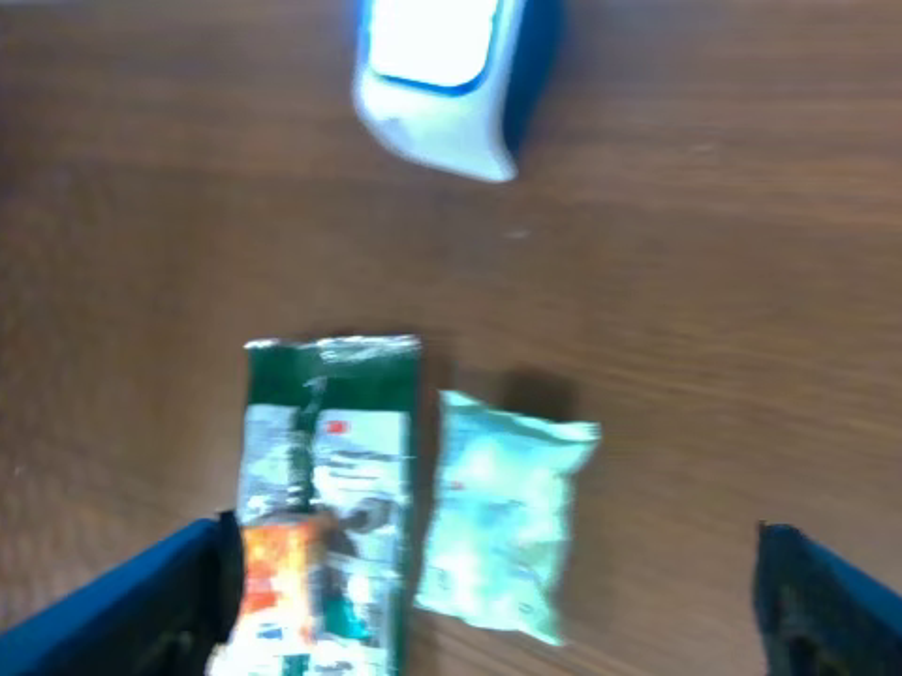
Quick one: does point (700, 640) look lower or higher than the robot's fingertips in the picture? lower
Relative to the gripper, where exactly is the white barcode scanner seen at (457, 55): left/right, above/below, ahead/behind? left 15 mm, up 73 mm, forward 268 mm
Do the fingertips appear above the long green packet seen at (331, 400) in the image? no
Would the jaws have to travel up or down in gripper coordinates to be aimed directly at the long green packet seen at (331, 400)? down
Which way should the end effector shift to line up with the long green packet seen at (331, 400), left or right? left
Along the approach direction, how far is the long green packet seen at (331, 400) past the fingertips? 257 mm
